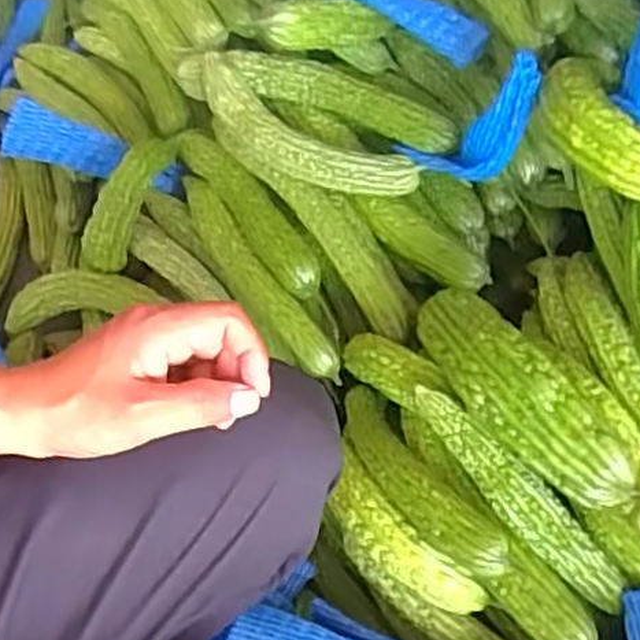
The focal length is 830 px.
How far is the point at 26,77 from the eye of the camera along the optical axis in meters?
1.17

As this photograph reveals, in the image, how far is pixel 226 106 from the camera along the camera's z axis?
0.86m

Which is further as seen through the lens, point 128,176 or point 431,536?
point 128,176

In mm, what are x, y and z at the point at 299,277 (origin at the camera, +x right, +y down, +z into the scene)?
(-20, -42, 839)

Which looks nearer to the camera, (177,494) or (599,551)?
(177,494)

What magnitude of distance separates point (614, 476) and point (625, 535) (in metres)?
0.09

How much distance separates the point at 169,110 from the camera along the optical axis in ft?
3.36

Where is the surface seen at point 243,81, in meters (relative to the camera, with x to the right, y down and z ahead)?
(-0.079, -0.247, 0.875)

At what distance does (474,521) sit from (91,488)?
331 mm

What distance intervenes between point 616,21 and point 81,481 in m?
0.62

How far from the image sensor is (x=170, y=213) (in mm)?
966

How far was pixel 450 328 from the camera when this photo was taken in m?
0.70

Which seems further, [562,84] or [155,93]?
[155,93]

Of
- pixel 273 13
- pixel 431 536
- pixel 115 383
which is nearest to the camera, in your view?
pixel 115 383

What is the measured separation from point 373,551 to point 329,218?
0.35 meters

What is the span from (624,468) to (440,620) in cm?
20.5

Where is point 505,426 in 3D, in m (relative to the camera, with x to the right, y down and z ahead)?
(0.145, 0.084, 0.642)

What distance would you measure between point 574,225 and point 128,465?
1.879 feet

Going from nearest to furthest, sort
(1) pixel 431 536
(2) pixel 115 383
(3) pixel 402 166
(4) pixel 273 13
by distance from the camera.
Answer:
(2) pixel 115 383, (1) pixel 431 536, (4) pixel 273 13, (3) pixel 402 166

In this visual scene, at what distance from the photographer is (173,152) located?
924 millimetres

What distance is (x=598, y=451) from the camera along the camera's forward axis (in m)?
0.61

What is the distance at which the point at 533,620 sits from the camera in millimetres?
642

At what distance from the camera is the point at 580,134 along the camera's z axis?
0.63m
